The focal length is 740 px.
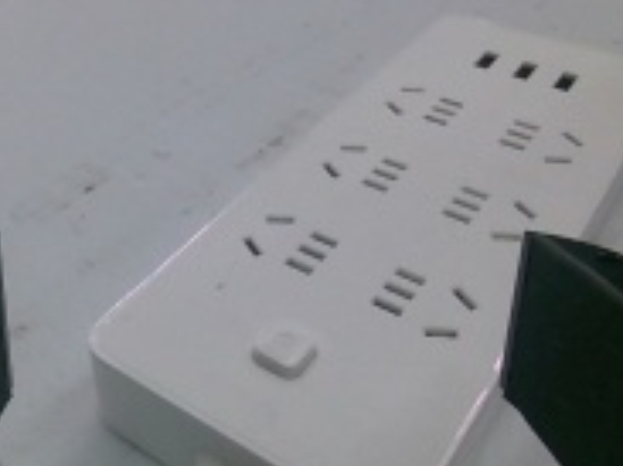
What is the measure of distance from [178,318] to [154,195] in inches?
3.73

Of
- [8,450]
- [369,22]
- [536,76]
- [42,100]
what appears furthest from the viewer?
[369,22]

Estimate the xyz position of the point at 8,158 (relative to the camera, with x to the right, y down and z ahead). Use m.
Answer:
(-0.119, -0.030, 0.277)

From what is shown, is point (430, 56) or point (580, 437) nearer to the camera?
point (580, 437)

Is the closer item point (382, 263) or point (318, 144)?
point (382, 263)

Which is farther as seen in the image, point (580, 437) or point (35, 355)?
point (35, 355)

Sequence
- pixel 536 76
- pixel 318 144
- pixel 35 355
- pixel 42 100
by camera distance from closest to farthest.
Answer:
pixel 35 355 → pixel 318 144 → pixel 536 76 → pixel 42 100

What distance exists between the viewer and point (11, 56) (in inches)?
13.33

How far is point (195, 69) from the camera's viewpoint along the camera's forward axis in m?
0.334

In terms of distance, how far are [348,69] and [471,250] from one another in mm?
156

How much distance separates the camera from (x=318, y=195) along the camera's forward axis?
0.718 ft

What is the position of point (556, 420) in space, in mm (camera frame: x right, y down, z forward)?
(32, 25, 103)

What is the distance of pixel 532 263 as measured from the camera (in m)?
0.111

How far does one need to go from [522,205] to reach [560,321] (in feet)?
0.402

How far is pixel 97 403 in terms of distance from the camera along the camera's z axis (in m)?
0.193

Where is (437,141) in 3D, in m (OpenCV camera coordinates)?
(0.038, -0.029, 0.243)

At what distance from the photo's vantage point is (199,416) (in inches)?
6.20

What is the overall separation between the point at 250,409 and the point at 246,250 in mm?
52

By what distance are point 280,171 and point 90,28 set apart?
0.189m

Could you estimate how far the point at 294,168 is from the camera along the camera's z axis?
0.751 feet

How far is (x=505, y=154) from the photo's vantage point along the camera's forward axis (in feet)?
0.786

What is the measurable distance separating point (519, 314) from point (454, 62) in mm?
181

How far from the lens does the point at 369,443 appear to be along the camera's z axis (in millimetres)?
156
